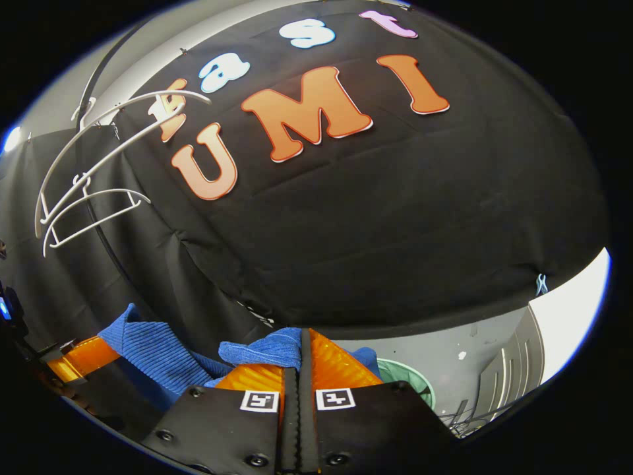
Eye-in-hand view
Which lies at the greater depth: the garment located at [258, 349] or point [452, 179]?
point [452, 179]
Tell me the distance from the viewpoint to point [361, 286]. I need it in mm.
903 millimeters
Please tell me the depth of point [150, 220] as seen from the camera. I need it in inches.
31.0 inches
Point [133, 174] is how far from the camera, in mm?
739 millimeters
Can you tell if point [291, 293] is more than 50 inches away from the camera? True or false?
false
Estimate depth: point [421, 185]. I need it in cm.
65.2 centimeters
